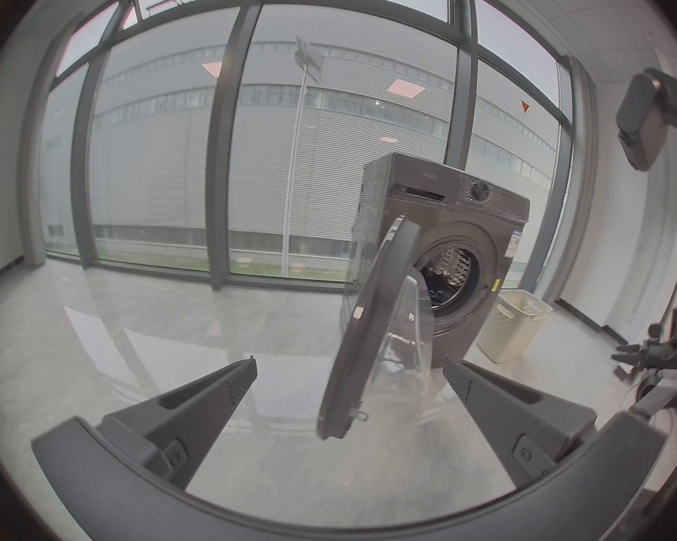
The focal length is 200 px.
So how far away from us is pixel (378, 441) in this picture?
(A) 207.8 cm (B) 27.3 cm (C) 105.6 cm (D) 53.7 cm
D
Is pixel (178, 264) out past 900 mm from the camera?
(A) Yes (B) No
A
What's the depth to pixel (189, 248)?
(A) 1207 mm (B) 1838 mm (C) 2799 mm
A
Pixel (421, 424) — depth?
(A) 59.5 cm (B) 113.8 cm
A
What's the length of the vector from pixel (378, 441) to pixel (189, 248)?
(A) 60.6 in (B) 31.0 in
A
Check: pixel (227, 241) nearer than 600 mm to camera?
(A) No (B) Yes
A
